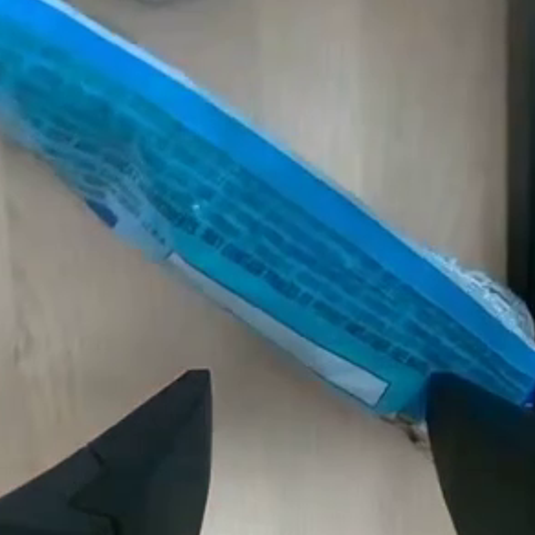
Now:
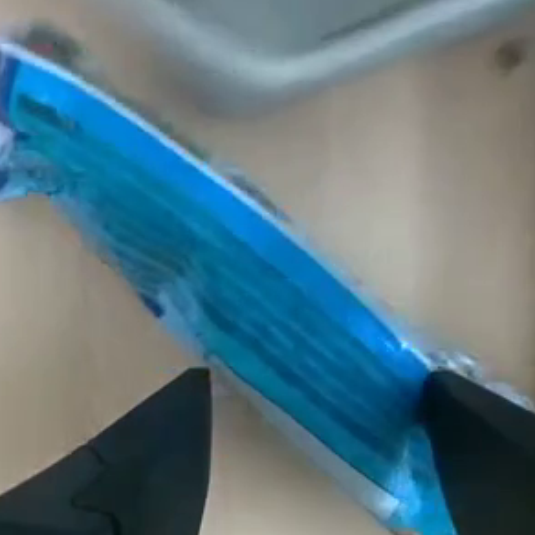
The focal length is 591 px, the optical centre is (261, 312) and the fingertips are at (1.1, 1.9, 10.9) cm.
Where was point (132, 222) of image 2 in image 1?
[61, 114]
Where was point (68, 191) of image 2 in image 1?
out of view
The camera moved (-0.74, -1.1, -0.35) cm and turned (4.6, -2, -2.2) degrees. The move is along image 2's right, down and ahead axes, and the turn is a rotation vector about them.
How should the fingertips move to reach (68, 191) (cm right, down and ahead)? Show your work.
In image 1: out of view, so can't triangulate
Depth ≈ 9.3 cm
Right of the camera = (x - centre x) × depth / focal length = (68 - 261) × 9.3 / 591 = -3.0 cm
Down from the camera = (y - centre y) × depth / focal length = (191 - 312) × 9.3 / 591 = -1.9 cm
From the fingertips = (right, down, depth) - fingertips = (-3.0, -1.9, 9.3) - (1.1, 1.9, 10.9) = (-4.1, -3.8, -1.6) cm
Would closing now pinch that exact spot? no
